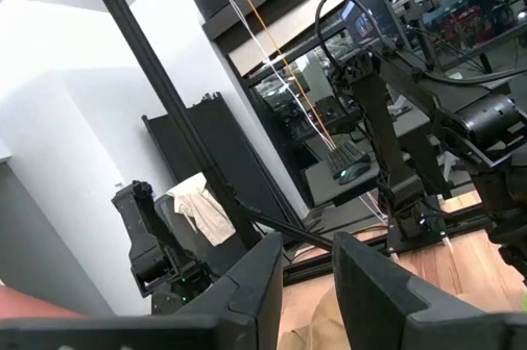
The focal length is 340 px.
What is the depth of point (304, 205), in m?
3.735
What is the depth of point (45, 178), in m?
3.296
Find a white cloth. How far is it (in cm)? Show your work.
Pixel: (195, 203)
Opposite edges: (182, 182), (218, 243)
Size in pixels = √((218 - 182)² + (243 - 182)²) = 71 px
Real size ≈ 42.9 cm
Distance from the camera = focal length × real size / size in pixels = 340 × 42.9 / 71 = 205.4 cm
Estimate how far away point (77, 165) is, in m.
3.139
